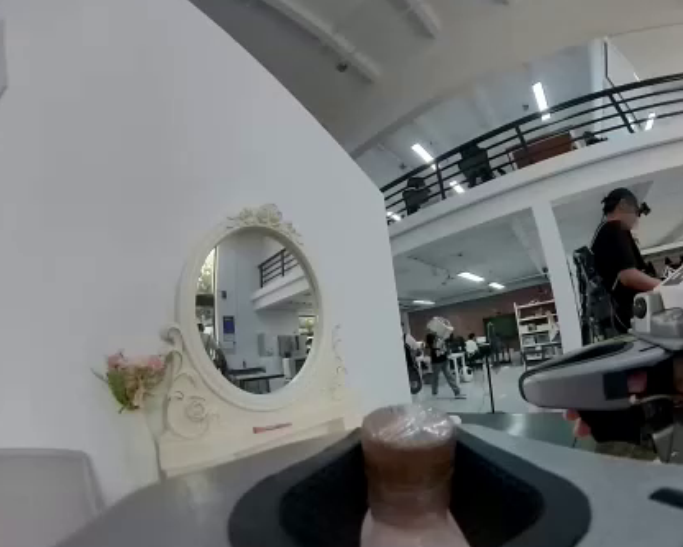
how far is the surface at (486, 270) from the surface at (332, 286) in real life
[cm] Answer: Approximately 485.9 centimetres.
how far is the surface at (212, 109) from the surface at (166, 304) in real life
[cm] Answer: Approximately 77.2 centimetres.
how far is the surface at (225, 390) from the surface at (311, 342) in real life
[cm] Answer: Approximately 38.3 centimetres.
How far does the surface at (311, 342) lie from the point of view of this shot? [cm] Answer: Somewhere near 98.2 centimetres.
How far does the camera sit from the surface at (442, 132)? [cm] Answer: That's 443.5 centimetres.
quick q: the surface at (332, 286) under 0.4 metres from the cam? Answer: nope
